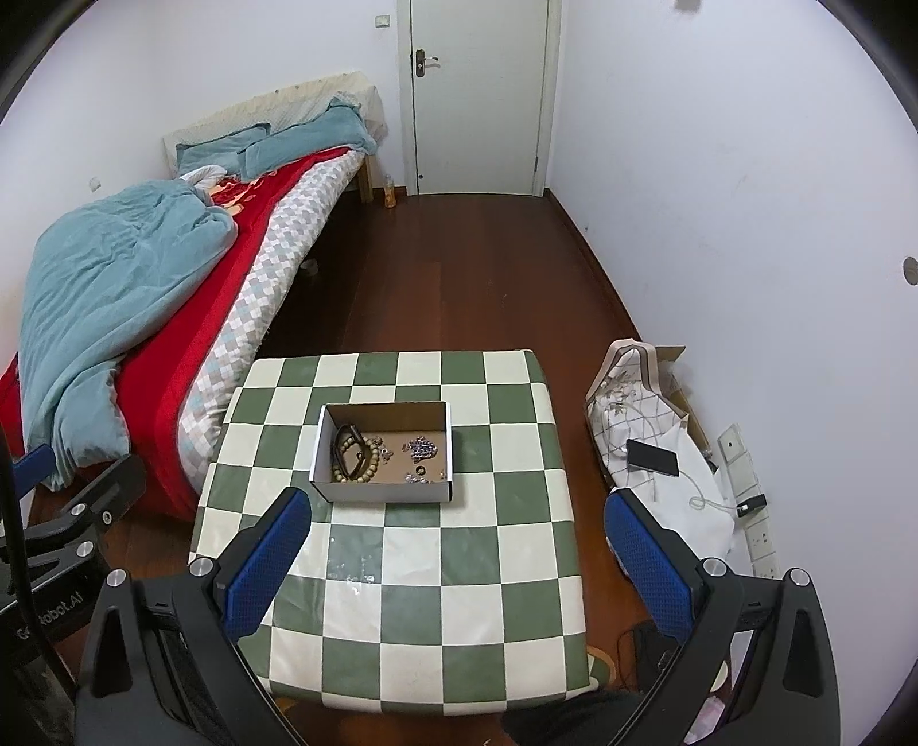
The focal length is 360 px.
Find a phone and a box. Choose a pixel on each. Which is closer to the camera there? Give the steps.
Phone: at (642, 457), depth ≈ 75.7 cm
Box: at (396, 423), depth ≈ 51.7 cm
Comparison: 51.7 < 75.7
Closer to the camera: box
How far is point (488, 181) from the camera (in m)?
2.064
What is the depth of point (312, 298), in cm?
143.9
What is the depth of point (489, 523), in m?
0.450
